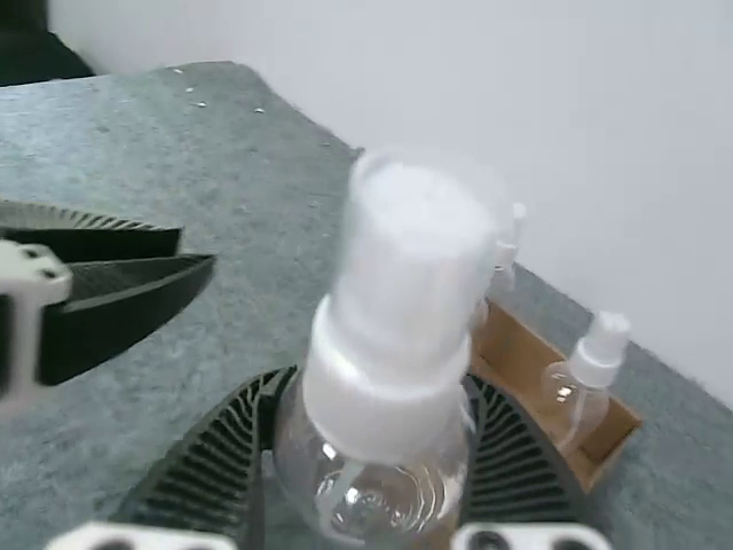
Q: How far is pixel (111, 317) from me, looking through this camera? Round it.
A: It's 14 centimeters away.
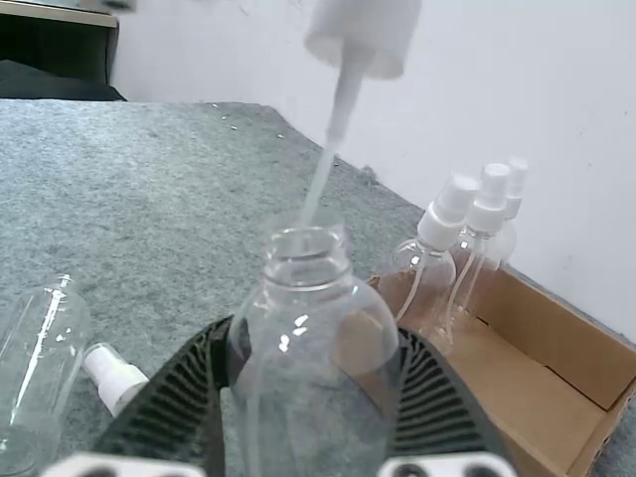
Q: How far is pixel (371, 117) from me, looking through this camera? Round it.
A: It's 59 centimeters away.
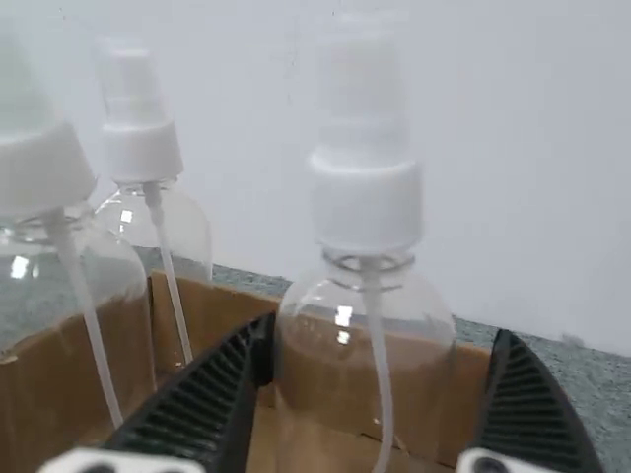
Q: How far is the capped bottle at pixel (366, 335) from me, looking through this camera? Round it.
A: It's 10 centimeters away.
